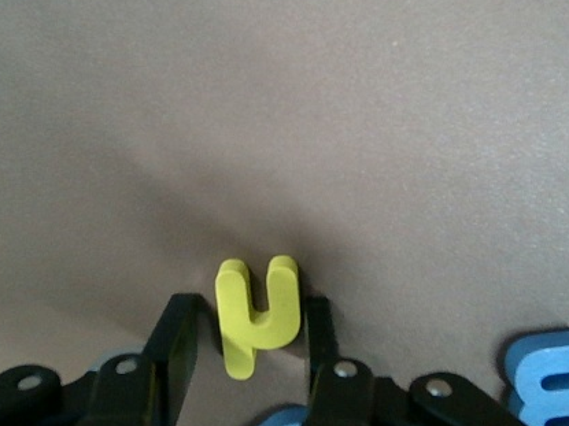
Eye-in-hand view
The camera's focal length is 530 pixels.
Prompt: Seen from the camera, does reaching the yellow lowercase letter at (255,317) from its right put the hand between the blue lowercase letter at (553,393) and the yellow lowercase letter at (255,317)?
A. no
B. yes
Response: B

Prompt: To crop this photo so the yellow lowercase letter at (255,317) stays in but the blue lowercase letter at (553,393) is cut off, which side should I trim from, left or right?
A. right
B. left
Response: A

